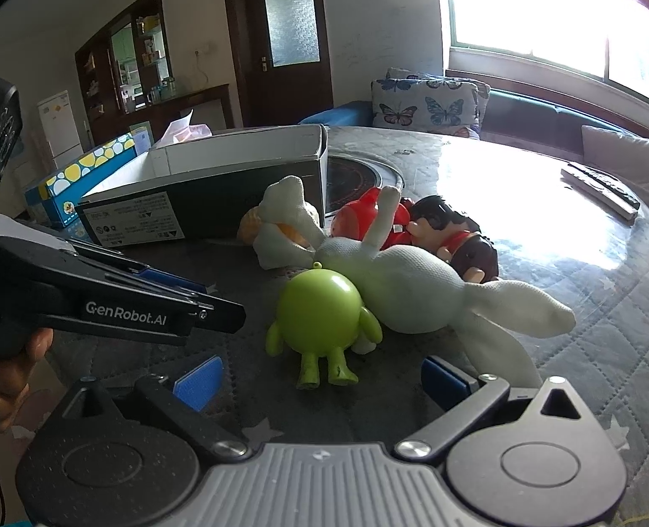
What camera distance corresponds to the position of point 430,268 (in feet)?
0.508

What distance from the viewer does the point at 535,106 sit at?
1321mm

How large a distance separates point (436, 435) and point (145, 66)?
13.024 ft

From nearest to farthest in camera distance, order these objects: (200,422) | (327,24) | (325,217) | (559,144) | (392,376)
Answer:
(200,422) → (392,376) → (325,217) → (559,144) → (327,24)

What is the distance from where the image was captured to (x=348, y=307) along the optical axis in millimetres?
154

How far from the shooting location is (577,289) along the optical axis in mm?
210

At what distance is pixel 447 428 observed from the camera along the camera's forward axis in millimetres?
63

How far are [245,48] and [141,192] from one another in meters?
2.623

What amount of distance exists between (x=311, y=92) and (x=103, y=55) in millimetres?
3330

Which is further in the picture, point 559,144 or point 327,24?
point 327,24

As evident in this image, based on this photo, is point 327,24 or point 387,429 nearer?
point 387,429

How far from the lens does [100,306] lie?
9.3 centimetres

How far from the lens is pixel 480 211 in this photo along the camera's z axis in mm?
321

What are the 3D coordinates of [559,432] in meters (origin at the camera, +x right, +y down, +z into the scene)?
(0.054, 0.038, 0.049)

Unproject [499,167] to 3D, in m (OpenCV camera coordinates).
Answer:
(0.286, -0.160, 0.438)

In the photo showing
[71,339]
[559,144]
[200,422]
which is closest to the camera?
[200,422]

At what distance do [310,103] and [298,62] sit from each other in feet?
1.237

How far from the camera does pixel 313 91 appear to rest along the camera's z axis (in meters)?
2.204

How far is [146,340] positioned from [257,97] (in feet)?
9.246

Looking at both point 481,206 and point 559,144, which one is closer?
point 481,206

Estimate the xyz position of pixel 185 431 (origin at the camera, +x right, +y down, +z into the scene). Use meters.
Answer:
(-0.031, 0.038, 0.058)

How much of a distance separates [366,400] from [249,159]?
383 mm

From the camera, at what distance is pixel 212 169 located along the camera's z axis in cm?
25.9
